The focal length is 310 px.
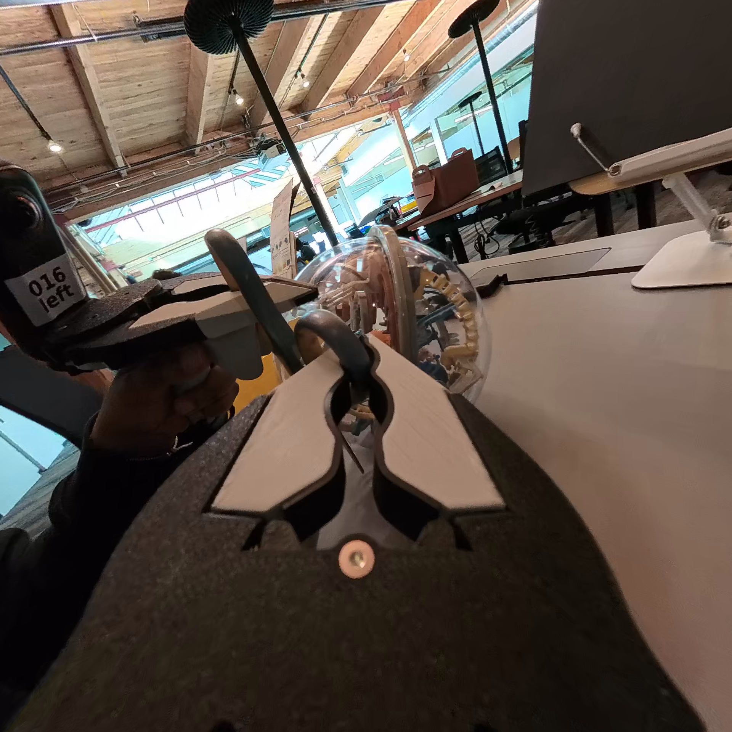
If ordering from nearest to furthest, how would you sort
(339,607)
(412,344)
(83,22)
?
1. (339,607)
2. (412,344)
3. (83,22)

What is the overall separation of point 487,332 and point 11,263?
285mm

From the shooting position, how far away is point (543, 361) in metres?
0.338

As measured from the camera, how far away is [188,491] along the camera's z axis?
67mm

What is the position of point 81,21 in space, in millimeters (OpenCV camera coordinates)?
(-2371, -2863, 2555)

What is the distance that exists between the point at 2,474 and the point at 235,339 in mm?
5330

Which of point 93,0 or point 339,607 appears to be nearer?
point 339,607

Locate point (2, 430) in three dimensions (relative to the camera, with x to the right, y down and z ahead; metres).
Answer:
(-4.535, 0.806, 3.831)

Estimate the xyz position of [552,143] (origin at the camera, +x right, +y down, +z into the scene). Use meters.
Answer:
(0.242, -0.289, 0.399)

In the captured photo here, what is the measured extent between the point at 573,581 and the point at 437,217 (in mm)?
2348

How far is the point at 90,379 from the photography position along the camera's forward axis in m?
1.494

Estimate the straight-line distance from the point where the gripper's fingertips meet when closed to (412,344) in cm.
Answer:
3.7

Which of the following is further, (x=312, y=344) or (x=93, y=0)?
(x=93, y=0)

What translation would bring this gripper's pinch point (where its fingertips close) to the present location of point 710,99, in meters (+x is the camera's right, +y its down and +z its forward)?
(0.299, -0.217, 0.114)

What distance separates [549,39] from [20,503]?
5.283m

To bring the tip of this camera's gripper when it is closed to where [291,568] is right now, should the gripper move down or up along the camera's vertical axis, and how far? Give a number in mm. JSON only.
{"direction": "down", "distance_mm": 48}

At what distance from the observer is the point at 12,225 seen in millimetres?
159

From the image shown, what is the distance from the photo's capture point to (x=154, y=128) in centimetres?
461.6

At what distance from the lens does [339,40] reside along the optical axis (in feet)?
15.763

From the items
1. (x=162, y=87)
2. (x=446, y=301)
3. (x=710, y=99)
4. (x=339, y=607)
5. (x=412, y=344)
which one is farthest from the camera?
(x=162, y=87)

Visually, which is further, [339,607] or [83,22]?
[83,22]

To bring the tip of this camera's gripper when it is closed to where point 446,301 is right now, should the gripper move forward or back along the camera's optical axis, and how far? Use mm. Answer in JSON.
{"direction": "forward", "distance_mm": 53}

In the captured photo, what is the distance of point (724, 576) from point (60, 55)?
5.142m

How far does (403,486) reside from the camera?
2.70 inches

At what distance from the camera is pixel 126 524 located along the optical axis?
270mm

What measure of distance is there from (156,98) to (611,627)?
19.892ft

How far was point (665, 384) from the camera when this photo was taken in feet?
0.811
